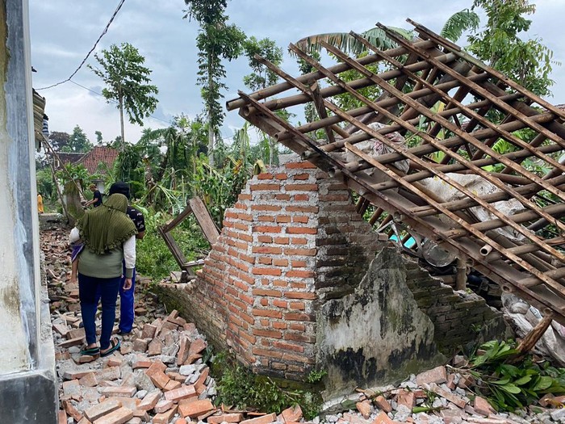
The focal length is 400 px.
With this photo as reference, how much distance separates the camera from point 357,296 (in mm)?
3365

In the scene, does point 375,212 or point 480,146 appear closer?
point 480,146

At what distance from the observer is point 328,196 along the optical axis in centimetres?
326

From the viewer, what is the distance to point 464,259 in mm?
2818

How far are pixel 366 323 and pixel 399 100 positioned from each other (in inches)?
74.3

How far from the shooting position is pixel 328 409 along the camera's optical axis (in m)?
3.21

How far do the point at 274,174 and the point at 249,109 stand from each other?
0.58 metres

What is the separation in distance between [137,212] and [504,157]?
3.90 meters

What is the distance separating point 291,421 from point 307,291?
988 mm

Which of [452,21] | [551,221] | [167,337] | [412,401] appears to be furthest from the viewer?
[452,21]

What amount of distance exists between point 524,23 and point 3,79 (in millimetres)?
11877

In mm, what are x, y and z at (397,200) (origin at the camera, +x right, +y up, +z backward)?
(859, 84, -2961)

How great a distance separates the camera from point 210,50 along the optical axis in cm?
1750

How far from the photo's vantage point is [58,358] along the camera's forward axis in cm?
391

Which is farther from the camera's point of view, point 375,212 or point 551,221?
point 375,212

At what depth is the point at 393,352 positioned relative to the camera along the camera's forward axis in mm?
3535

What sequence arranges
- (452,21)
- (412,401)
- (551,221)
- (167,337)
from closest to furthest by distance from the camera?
(551,221)
(412,401)
(167,337)
(452,21)

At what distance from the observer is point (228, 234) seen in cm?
385

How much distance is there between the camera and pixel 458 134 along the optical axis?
9.57ft

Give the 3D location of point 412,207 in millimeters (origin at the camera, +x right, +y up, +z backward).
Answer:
(949, 30, -2904)

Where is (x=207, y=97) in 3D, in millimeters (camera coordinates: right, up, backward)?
(-3377, 5129, -17734)

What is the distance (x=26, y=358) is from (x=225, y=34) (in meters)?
17.6

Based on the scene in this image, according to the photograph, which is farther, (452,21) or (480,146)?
(452,21)
